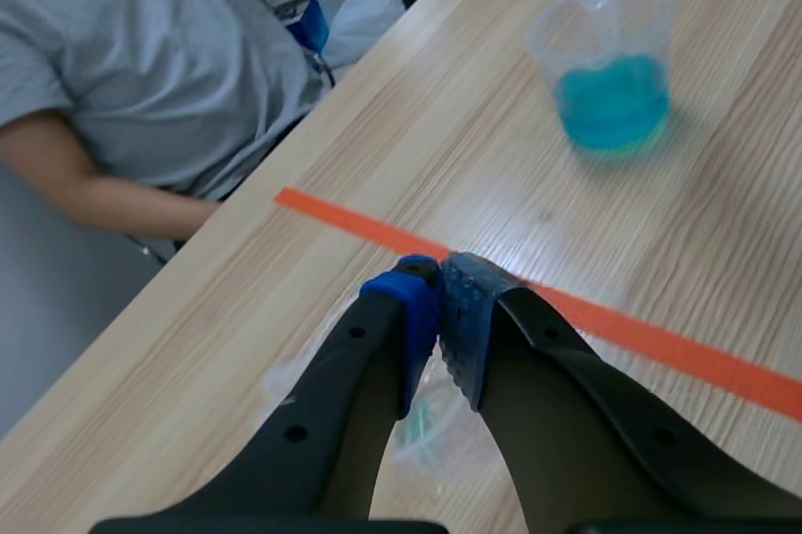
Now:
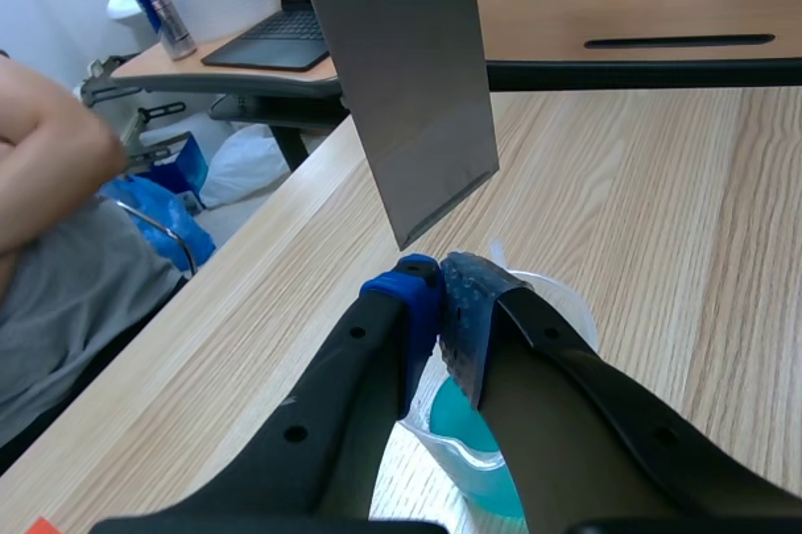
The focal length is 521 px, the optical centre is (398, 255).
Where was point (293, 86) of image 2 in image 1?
out of view
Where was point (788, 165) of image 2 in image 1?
out of view
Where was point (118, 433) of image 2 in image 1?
[326, 143]
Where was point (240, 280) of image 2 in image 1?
[402, 52]
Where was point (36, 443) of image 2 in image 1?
[270, 154]
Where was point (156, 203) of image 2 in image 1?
hidden
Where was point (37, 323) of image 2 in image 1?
[238, 109]
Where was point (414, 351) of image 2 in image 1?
on the gripper
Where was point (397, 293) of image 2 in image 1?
on the gripper
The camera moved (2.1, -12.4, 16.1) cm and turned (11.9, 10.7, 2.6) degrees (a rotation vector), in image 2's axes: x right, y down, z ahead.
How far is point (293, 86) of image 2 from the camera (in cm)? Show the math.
Match in image 1: out of view, so can't triangulate
Depth by eye: about 79.2 cm
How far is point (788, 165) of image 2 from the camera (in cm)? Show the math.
Match in image 1: out of view, so can't triangulate
Depth by eye: about 36.3 cm
